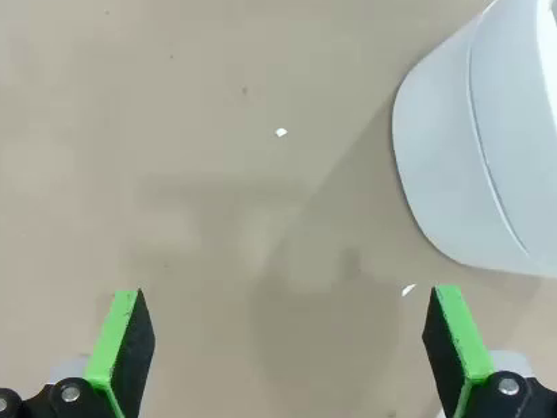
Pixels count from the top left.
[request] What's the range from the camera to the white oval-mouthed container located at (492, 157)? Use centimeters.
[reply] 16.9 centimeters.
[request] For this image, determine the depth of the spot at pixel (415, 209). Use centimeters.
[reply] 25.1 centimeters.
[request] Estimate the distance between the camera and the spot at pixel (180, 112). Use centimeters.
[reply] 24.7 centimeters.
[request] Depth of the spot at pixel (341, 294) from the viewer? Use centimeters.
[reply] 25.5 centimeters.
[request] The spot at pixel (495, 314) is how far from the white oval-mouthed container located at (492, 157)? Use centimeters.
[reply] 13.6 centimeters.
